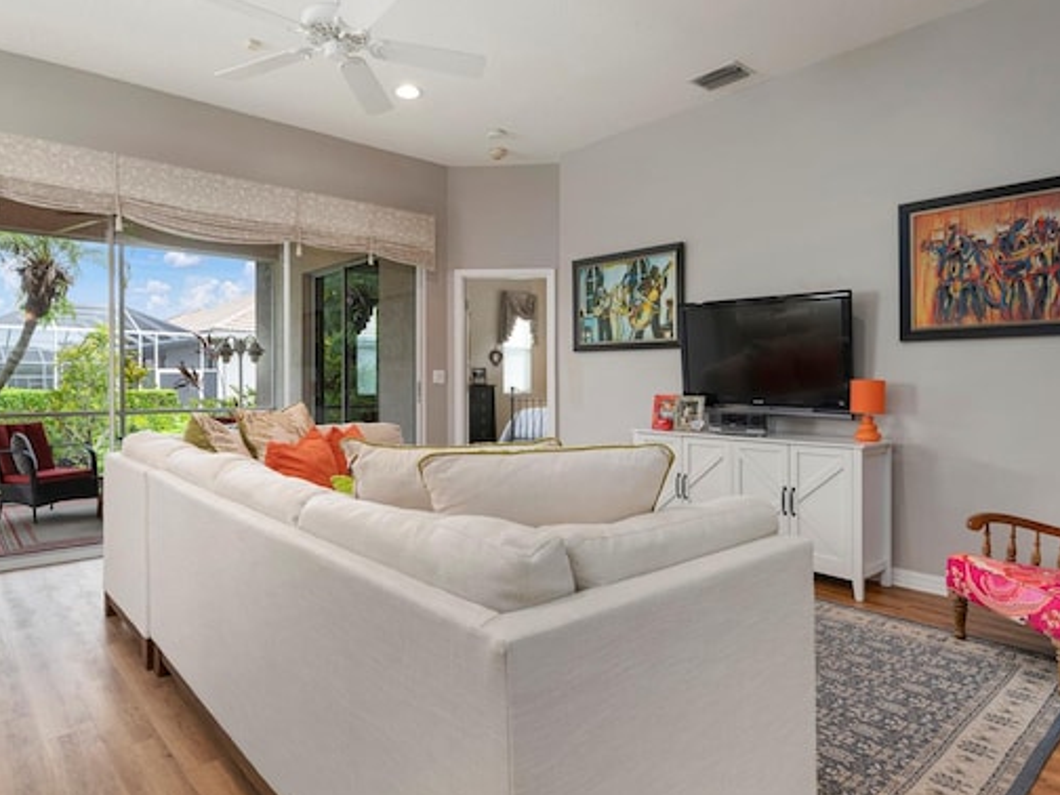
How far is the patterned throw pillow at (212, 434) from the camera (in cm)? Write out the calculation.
Edges: (182, 435), (250, 454)
Real span ≈ 31.8 cm
Span in pixels = √((250 - 182)² + (454 - 435)²) = 71 px
Focal length ≈ 680 px
Distance = focal length × real span / span in pixels = 680 × 31.8 / 71 = 304.6 cm
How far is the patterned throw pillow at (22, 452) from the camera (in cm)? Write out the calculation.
Edges: (17, 432), (30, 478)
Real span ≈ 29.1 cm
Span in pixels = √((30 - 17)² + (478 - 432)²) = 48 px
Distance = focal length × real span / span in pixels = 680 × 29.1 / 48 = 412.2 cm
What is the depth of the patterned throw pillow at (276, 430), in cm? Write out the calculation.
Edges: (243, 440), (306, 405)
Real span ≈ 34.5 cm
Span in pixels = √((306 - 243)² + (440 - 405)²) = 72 px
Distance = focal length × real span / span in pixels = 680 × 34.5 / 72 = 325.8 cm
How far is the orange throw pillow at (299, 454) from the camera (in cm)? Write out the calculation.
Edges: (265, 445), (344, 469)
Real span ≈ 34.3 cm
Span in pixels = √((344 - 265)² + (469 - 445)²) = 83 px
Distance = focal length × real span / span in pixels = 680 × 34.3 / 83 = 281.0 cm
